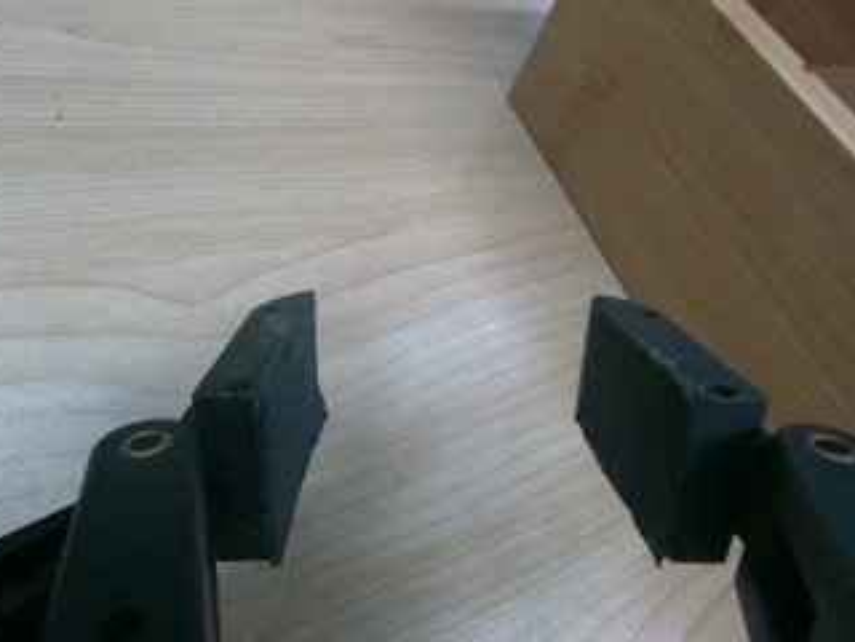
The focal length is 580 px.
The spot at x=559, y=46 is three centimetres above the table.
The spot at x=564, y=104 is two centimetres above the table.
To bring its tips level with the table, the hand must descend four centimetres.
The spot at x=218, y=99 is zero centimetres above the table.
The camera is thirteen centimetres above the table.
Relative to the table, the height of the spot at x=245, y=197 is zero centimetres.
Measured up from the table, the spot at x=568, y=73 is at three centimetres.
